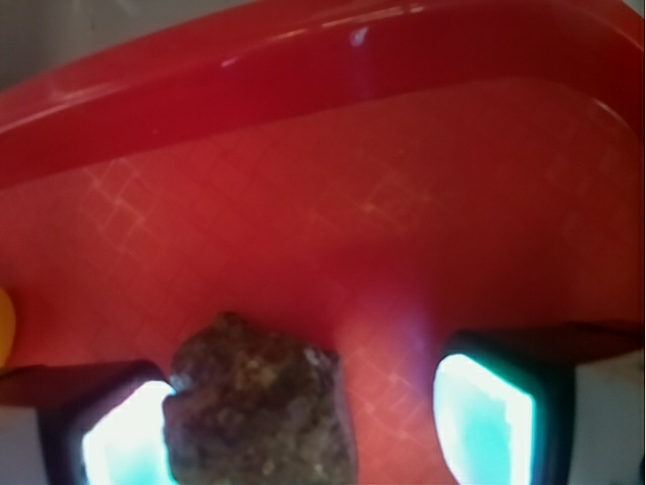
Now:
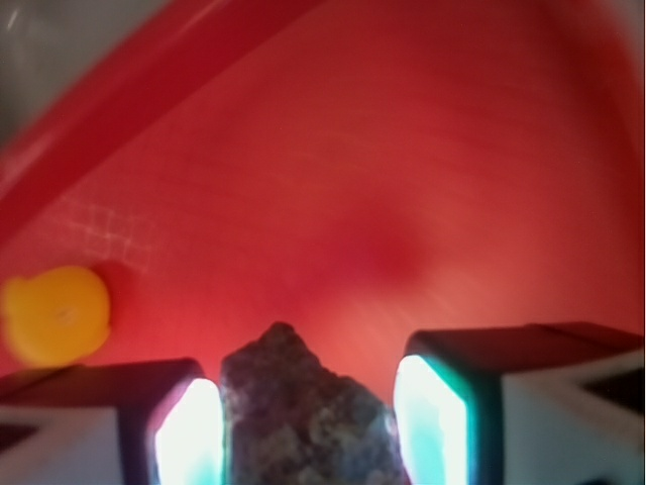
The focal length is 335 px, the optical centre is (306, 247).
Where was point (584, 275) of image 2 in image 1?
out of view
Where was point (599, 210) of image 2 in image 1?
out of view
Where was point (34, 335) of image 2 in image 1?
out of view
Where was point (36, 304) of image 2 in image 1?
out of view
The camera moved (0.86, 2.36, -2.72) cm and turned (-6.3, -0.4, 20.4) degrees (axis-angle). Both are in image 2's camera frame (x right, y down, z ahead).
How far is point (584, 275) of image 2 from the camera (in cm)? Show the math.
Same point in image 1: out of view, so can't triangulate
Estimated depth ≈ 9.0 cm
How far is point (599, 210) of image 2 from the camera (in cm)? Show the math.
Same point in image 1: out of view, so can't triangulate
Estimated depth ≈ 8.7 cm
